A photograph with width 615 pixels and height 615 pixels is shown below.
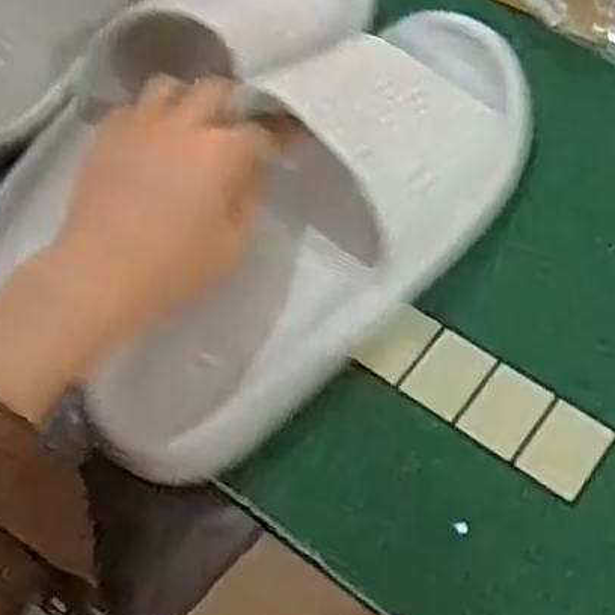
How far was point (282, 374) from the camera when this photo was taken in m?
0.411

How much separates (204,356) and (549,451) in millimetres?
160

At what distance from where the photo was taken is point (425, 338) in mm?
424

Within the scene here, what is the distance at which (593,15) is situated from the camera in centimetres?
49.8

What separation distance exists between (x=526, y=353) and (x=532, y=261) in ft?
0.173

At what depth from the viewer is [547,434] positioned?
394 millimetres

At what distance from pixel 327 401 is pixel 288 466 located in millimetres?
35

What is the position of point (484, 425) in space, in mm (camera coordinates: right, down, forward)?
(79, 53, 399)

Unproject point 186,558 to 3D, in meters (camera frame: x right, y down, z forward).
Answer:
(-0.051, 0.105, 0.380)

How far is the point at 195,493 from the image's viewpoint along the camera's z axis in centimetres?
38.7

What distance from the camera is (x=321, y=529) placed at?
389mm

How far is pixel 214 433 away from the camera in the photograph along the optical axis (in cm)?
39.5

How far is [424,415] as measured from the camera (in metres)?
0.406

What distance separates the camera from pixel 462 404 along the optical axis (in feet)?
1.335

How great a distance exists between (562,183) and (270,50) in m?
0.164

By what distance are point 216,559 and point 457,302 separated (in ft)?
0.541

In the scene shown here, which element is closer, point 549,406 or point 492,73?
point 549,406

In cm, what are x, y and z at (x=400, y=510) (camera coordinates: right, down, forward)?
(4.1, 8.8, 39.0)

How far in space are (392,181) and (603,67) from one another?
0.166 metres

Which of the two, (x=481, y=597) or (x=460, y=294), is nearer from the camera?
(x=481, y=597)
